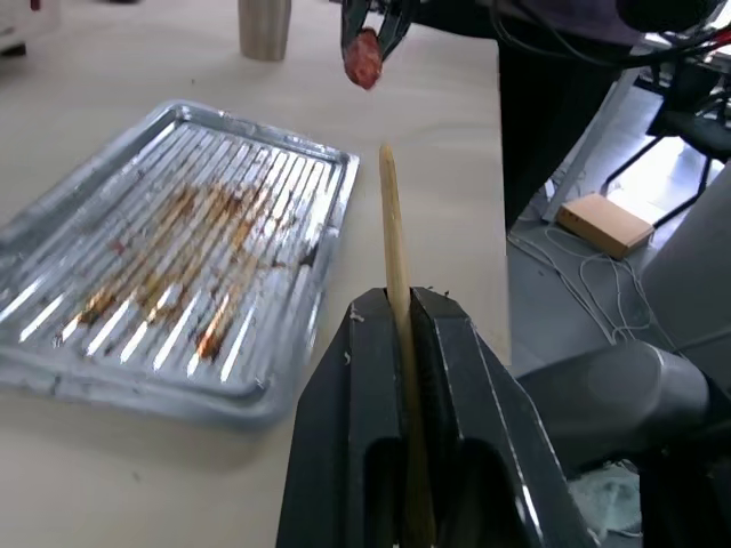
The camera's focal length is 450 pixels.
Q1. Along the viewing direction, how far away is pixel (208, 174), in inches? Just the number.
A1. 10.8

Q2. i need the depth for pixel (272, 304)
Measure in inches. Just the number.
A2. 8.1

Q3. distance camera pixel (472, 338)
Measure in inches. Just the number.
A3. 2.8

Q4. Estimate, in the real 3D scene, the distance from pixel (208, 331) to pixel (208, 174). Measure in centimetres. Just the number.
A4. 12.8

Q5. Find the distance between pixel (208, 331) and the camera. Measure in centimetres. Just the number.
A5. 18.7

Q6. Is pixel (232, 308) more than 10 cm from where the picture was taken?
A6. yes

